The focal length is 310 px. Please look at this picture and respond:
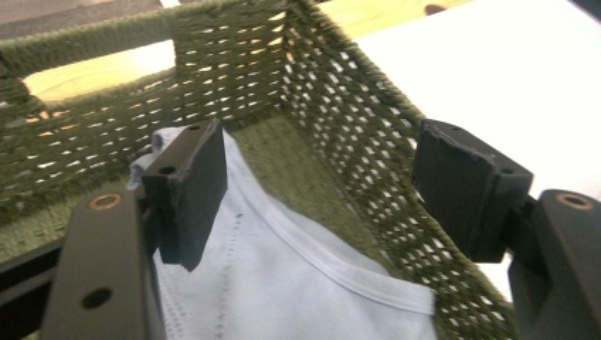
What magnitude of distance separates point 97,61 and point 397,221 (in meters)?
0.314

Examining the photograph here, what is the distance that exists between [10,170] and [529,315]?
0.268 meters

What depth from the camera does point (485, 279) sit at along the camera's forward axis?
174 millimetres

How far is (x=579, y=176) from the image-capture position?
336 mm

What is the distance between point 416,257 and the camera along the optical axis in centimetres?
21.6

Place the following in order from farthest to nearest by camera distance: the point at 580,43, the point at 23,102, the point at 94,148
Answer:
the point at 580,43 > the point at 94,148 > the point at 23,102

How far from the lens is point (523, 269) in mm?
75

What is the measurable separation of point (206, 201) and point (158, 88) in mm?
152

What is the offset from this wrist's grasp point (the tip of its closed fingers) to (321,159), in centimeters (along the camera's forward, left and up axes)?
(16.5, -1.3, 0.5)

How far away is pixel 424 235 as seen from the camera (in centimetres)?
19.9

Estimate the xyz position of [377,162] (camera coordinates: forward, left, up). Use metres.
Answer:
(0.208, -0.052, 0.005)

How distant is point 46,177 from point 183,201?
0.199 metres

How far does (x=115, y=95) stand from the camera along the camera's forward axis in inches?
7.79

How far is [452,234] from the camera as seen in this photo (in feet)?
0.306

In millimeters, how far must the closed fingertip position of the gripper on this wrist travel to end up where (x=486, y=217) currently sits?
55

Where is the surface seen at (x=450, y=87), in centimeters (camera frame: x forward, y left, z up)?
(37.0, -18.1, 10.0)

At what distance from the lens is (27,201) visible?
0.215 meters

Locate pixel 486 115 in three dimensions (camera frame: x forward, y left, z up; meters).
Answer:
(0.357, -0.217, 0.064)

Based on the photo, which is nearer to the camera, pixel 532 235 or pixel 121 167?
pixel 532 235

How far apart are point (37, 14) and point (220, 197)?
5.038ft

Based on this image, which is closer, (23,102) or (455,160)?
(455,160)

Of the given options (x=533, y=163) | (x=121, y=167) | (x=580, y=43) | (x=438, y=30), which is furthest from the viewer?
(x=580, y=43)

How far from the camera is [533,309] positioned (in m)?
0.069

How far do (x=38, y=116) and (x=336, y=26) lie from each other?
0.608 feet

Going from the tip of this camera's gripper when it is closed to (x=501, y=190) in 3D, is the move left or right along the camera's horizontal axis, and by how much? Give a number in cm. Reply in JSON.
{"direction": "right", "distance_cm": 4.6}

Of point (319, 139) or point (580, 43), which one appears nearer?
point (319, 139)

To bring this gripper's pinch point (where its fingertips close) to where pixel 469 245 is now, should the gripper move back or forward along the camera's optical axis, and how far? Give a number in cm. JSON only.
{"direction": "back", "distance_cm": 2.2}
